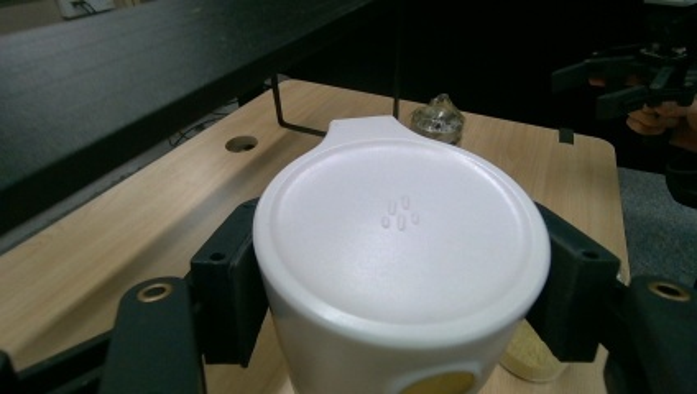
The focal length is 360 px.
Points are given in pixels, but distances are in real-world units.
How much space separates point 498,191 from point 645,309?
0.037m

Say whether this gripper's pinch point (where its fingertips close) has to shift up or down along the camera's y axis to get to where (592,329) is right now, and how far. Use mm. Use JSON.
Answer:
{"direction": "down", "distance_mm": 21}

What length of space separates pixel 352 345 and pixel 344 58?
1.142 meters

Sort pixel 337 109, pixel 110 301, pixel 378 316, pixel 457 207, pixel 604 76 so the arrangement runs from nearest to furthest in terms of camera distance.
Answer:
pixel 378 316 < pixel 457 207 < pixel 110 301 < pixel 604 76 < pixel 337 109

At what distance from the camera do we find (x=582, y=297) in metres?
0.074

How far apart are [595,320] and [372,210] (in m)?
0.053

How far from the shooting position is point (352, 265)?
0.236ft

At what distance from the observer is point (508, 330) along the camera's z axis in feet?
0.217

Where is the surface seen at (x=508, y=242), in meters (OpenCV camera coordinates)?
(0.034, 0.010, 0.077)

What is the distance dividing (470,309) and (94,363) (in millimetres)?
70

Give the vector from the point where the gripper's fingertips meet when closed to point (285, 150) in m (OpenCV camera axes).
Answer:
(-0.127, -0.096, 0.549)

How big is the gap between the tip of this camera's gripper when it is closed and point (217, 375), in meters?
0.312

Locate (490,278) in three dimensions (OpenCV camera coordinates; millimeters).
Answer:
(28, 16, 70)

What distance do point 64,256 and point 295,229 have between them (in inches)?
20.80

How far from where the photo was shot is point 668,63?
1.396 ft

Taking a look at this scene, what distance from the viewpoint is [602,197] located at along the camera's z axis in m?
0.547

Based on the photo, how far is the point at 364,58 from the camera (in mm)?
1081

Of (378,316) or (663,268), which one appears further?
(663,268)

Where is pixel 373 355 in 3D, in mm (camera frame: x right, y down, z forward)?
(4, 27, 62)

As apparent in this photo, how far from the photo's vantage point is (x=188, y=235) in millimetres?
490

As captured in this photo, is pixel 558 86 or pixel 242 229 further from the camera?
pixel 558 86

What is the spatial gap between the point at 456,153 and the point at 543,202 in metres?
0.513

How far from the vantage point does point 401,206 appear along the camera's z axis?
8.5cm

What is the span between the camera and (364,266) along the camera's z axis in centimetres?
7.2

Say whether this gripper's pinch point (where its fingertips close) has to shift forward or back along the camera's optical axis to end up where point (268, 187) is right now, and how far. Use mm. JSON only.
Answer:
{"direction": "back", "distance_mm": 24}

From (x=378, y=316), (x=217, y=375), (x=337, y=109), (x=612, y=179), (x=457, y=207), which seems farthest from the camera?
(x=337, y=109)

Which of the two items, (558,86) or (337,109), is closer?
(558,86)
